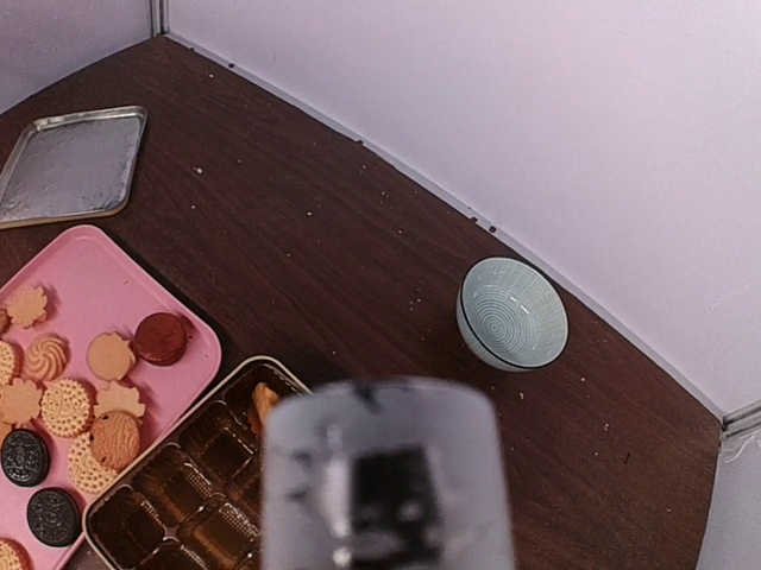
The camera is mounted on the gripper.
Question: How far the fingers are from the pink tray at pixel x=99, y=290?
A: 0.33 metres
B: 0.55 metres
Answer: A: 0.33 metres

Question: After a 0.5 metres push forward along its pointing axis, is the end effector still shy of the pale blue-green bowl at pixel x=511, y=314?
A: Yes
B: No
Answer: B: No

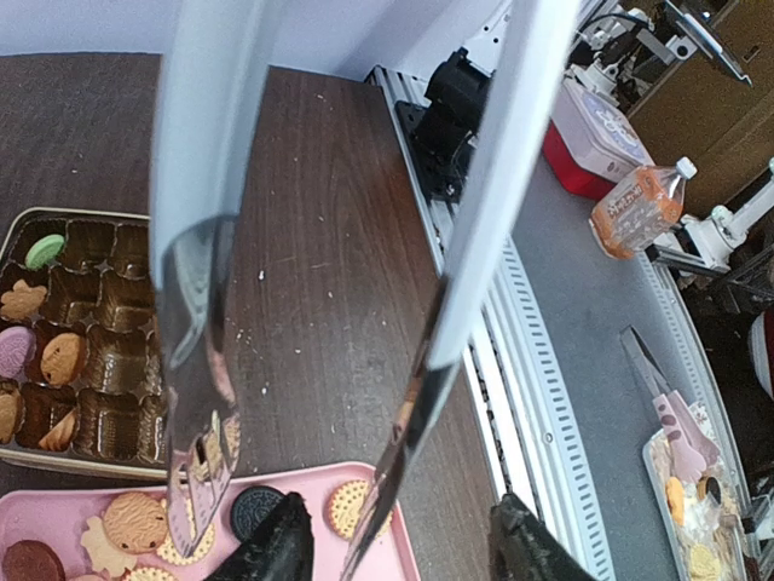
Question: How far the fingers are from the tray at pixel x=98, y=281?
A: 0.67 metres
B: 1.05 metres
C: 0.27 metres
D: 0.42 metres
Answer: C: 0.27 metres

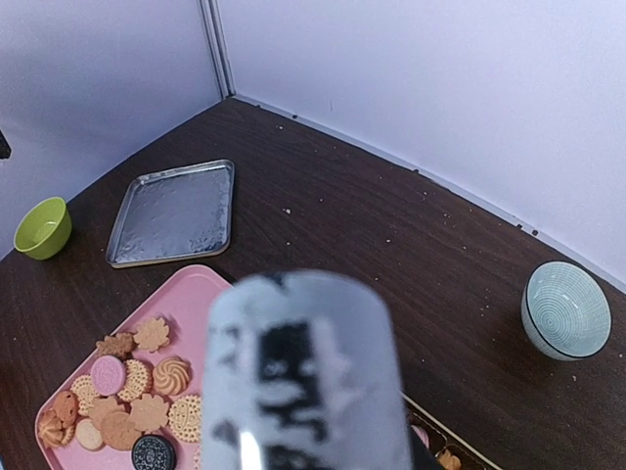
Question: How far the fingers are from the pink tray at pixel x=183, y=299?
A: 0.17 metres
B: 0.31 metres
Answer: B: 0.31 metres

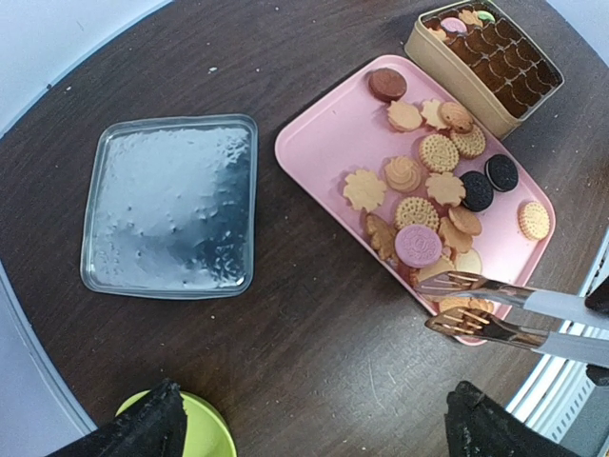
Question: How far the fingers are from the pink tray at pixel x=343, y=135?
A: 0.29 metres
B: 0.16 metres
Answer: A: 0.29 metres

